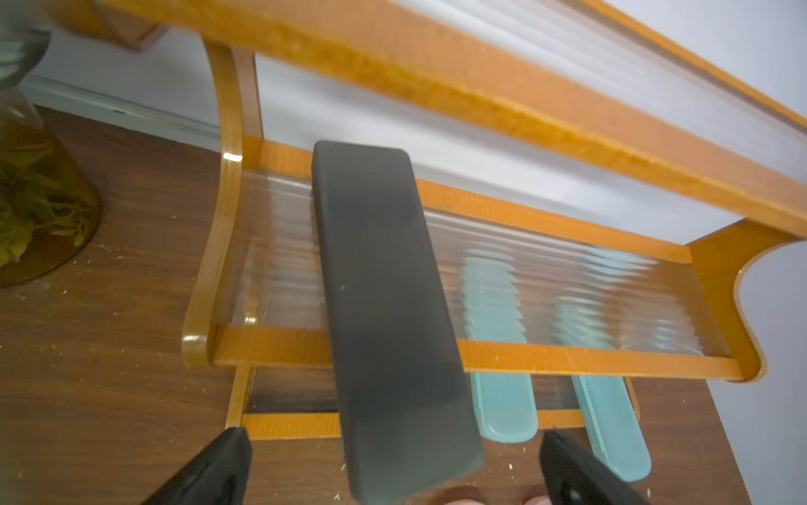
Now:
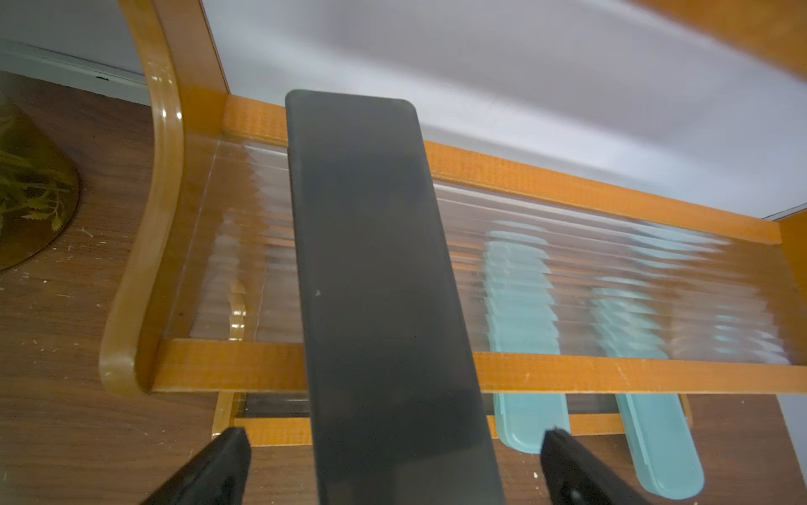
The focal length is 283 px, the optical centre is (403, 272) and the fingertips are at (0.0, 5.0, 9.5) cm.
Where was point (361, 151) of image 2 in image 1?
[370, 187]
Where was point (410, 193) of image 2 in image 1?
[406, 218]
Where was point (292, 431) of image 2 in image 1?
[295, 425]
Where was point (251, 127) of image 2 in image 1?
[281, 165]
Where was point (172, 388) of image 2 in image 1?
[228, 361]
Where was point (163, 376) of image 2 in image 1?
[221, 352]
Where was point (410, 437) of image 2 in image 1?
[411, 392]
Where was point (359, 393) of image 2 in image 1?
[373, 359]
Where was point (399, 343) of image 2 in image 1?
[401, 326]
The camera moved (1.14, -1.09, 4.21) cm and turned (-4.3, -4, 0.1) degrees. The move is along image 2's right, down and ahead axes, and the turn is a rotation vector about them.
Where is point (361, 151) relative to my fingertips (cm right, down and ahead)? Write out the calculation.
Match in image 1: (370, 187)
Lens distortion: small
With the camera's turn undone = (370, 187) rotated by (4.3, 4, -0.1) degrees = (389, 164)
Disparity in x = 389 - 361 = 28 px
Pixels from centre = 389 - 403 = -14 px
Depth = (focal length × move right - pixels from centre × move ahead) / disparity = (283 × 1.14 - (-14) × 4.21) / 28 = (322.62 - (-58.94)) / 28 = 381.56 / 28 = 13.6 cm
Right of the camera ≈ -2.0 cm
Down from the camera ≈ -5.4 cm
Offset = (right, down, depth) - fingertips = (-2.0, -5.4, 13.6) - (0.0, 5.0, 9.5) = (-2.0, -10.4, 4.1) cm
Would the fingertips close on that exact spot? no
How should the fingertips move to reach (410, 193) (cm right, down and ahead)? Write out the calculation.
Match in image 1: (406, 218)
Lens distortion: small
With the camera's turn undone = (406, 218) rotated by (4.3, 4, -0.1) degrees = (426, 195)
Disparity in x = 426 - 410 = 16 px
Pixels from centre = 426 - 403 = 23 px
Depth = (focal length × move right - pixels from centre × move ahead) / disparity = (283 × 1.14 - 23 × 4.21) / 16 = (322.62 - 96.83) / 16 = 225.79 / 16 = 14.1 cm
Right of the camera ≈ 0.3 cm
Down from the camera ≈ -3.7 cm
Offset = (right, down, depth) - fingertips = (0.3, -3.7, 14.1) - (0.0, 5.0, 9.5) = (0.3, -8.7, 4.6) cm
Would the fingertips close on that exact spot? no
